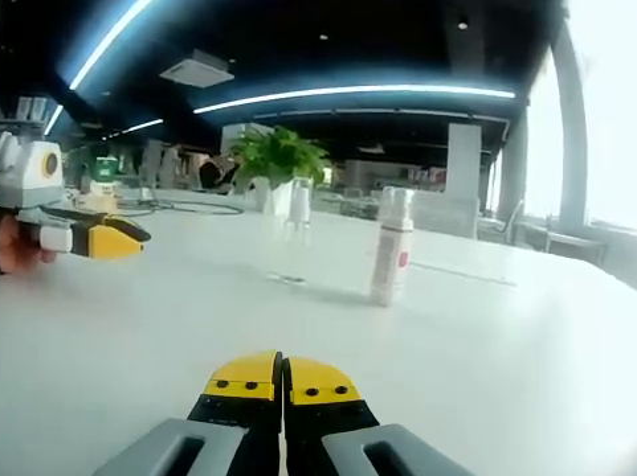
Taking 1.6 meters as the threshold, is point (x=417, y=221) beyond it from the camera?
nope

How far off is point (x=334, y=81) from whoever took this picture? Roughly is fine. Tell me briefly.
Maybe 3.7 meters.

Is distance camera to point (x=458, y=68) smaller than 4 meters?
yep

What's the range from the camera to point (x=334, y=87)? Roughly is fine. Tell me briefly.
It's roughly 3.8 meters from the lens.

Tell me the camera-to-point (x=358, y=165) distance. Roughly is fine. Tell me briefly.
Depth: 5.2 meters.

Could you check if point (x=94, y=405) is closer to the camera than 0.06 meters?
nope

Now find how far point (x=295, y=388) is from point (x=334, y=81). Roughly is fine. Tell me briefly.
Around 4.3 meters, point to point.

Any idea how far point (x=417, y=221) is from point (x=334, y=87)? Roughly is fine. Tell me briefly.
3.4 meters or so.

